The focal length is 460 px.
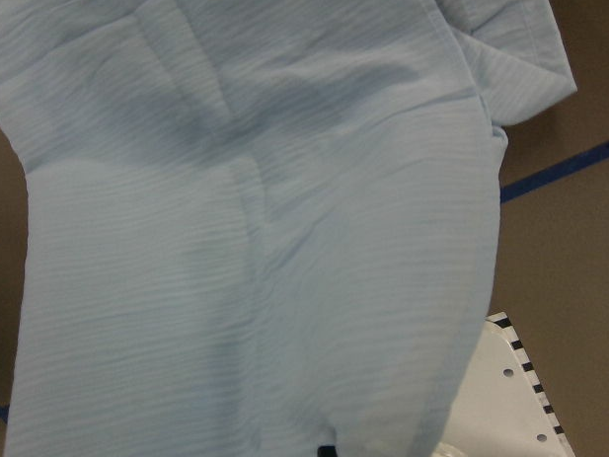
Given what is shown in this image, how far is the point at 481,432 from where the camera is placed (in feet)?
1.13

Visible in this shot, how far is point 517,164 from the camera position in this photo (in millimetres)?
294

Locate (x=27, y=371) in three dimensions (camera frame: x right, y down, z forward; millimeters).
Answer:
(-153, 79, 251)

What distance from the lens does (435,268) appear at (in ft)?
0.75

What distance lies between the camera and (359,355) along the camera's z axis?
0.675 ft

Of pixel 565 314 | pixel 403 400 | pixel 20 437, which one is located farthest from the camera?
pixel 565 314

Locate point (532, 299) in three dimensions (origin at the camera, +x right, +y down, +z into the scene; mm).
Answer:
(157, 49, 315)

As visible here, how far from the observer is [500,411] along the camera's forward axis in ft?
1.10

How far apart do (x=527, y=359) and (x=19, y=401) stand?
12.76 inches

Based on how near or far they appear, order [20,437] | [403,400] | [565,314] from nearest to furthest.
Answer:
[403,400] → [20,437] → [565,314]

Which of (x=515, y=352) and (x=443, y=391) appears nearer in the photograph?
(x=443, y=391)

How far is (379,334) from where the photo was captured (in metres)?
0.21

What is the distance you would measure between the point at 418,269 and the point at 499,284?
0.394 ft

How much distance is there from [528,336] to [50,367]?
12.12 inches

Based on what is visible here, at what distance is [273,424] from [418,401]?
0.234 feet

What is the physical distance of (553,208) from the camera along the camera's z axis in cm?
29.4

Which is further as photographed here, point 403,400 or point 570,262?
point 570,262

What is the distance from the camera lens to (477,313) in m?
0.22

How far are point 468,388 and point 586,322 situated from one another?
3.66 inches

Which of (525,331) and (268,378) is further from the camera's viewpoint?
(525,331)

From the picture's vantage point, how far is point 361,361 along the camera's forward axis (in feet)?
0.67

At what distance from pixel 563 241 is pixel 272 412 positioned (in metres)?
0.21

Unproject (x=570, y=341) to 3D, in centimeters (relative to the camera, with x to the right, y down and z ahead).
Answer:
(18.5, 7.8, 31.8)
